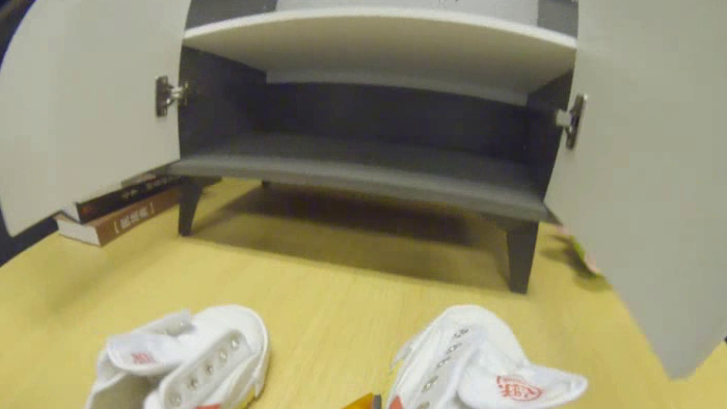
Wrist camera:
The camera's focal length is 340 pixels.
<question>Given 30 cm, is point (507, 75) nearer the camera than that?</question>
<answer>No</answer>
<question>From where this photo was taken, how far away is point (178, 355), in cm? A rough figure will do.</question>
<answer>About 15 cm</answer>
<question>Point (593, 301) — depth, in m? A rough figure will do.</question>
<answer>About 0.33 m</answer>
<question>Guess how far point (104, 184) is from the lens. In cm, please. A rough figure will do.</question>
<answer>About 27 cm</answer>
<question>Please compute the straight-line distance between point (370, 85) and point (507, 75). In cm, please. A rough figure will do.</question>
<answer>About 23 cm</answer>
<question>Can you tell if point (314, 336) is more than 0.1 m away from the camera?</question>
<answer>Yes</answer>
